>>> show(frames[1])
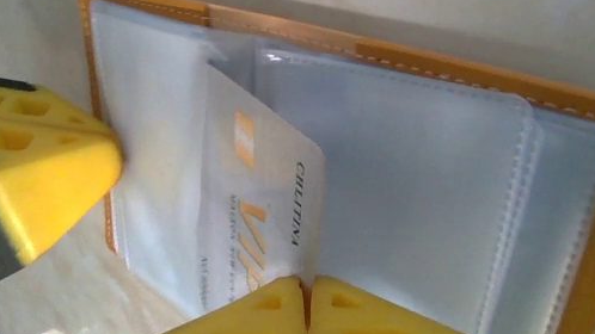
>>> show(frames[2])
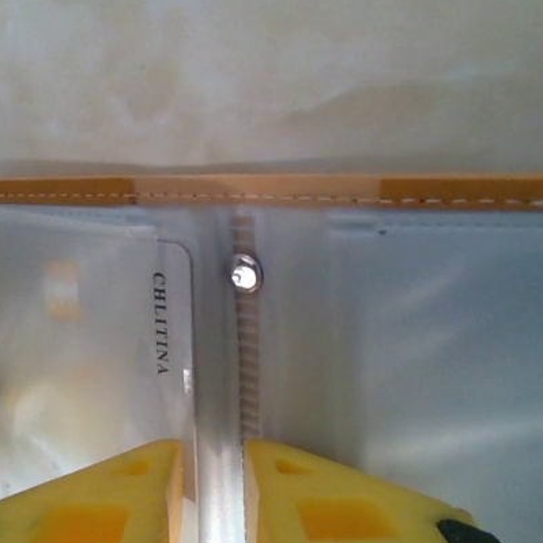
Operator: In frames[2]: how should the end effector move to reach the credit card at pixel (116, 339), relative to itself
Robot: Left 20 mm, up 12 mm, forward 21 mm
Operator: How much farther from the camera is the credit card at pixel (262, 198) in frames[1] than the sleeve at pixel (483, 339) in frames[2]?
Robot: 32 mm
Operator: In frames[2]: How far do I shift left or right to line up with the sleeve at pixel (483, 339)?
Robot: Right 38 mm
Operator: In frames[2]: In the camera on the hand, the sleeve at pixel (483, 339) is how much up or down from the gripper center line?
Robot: Up 30 mm
